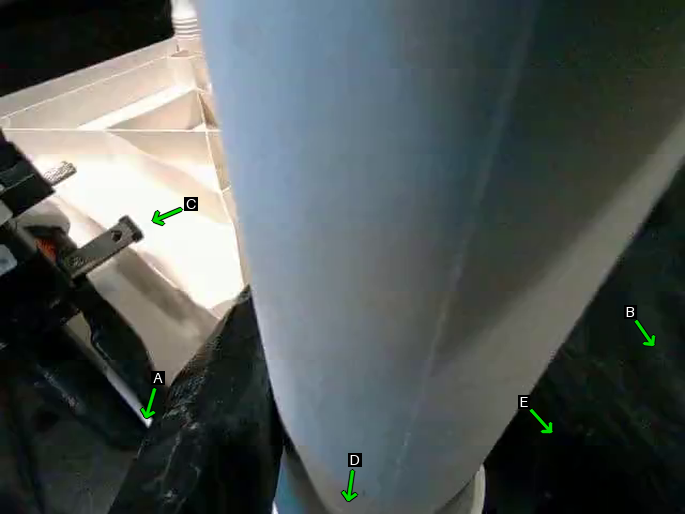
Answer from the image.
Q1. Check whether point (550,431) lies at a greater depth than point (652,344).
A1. no

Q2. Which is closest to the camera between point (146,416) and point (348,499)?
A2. point (348,499)

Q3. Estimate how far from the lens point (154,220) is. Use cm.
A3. 30.9 centimeters

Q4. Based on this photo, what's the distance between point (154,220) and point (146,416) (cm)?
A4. 14.6 centimeters

